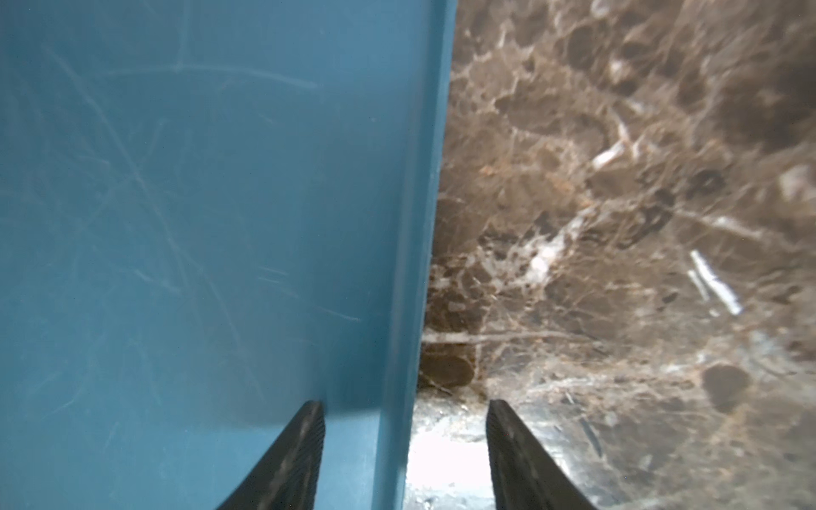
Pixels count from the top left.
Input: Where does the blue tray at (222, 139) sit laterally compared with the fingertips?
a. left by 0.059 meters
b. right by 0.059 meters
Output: a
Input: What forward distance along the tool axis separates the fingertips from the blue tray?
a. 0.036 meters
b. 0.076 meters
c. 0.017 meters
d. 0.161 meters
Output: a
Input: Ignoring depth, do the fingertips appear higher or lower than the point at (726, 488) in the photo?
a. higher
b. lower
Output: a
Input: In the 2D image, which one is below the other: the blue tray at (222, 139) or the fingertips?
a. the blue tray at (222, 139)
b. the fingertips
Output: b
